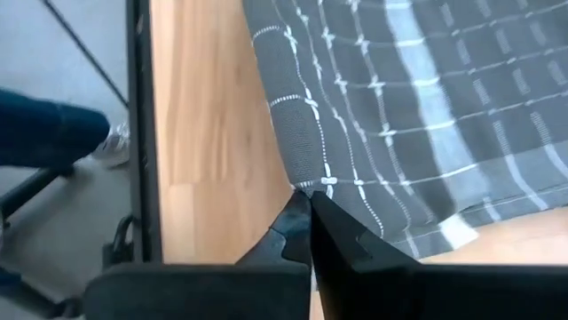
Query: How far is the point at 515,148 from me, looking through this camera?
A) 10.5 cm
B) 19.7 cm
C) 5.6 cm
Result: B)
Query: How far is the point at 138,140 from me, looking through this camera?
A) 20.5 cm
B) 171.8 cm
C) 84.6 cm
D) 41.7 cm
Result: A)
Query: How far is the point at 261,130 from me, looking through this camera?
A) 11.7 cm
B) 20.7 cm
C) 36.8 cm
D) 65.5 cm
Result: B)
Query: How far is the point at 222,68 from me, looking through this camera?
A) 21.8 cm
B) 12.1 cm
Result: A)
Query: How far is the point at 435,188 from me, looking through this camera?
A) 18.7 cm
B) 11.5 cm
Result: A)
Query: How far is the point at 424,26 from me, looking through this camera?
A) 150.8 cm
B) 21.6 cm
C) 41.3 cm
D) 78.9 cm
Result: B)
